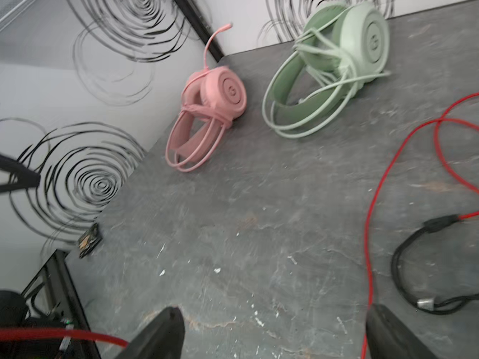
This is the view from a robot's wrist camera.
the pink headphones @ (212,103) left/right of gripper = left
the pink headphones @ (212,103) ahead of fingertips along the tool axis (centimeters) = 43.1
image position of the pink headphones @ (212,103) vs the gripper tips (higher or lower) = higher
